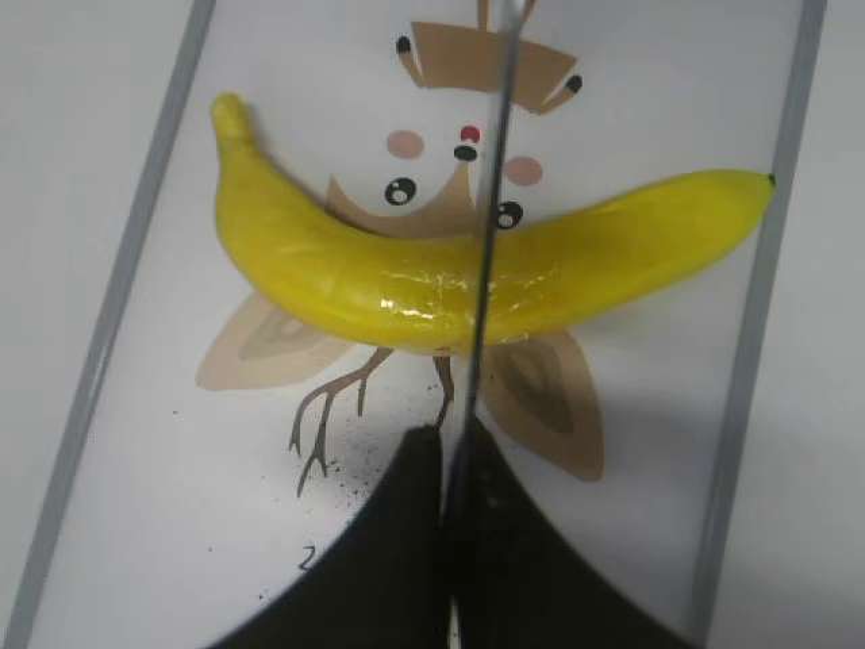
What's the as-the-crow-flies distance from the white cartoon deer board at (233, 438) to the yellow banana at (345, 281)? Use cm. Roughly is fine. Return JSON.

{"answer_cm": 7}

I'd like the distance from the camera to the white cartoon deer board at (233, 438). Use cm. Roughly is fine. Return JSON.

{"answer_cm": 23}

